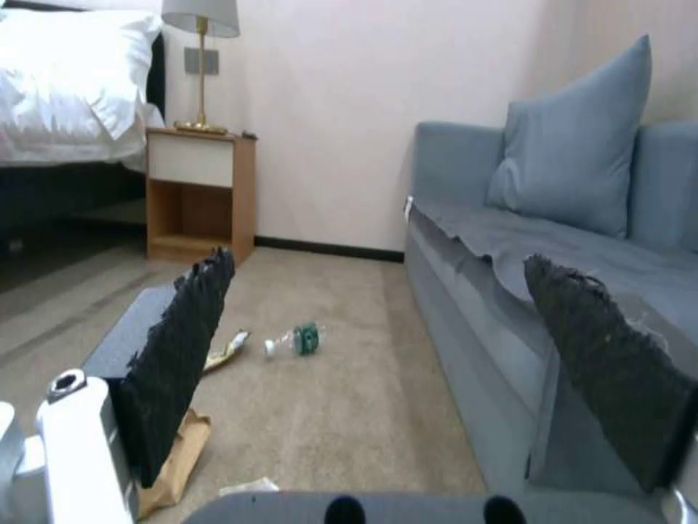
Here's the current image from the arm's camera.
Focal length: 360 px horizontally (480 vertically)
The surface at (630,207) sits 1170mm from the camera.
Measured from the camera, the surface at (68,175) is 1228mm away.
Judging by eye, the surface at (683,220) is 1026mm from the camera.
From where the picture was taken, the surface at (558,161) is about 1328mm away.
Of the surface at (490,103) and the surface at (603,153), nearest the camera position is the surface at (603,153).
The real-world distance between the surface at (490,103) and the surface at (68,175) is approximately 1874mm.
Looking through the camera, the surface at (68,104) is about 1154mm away.
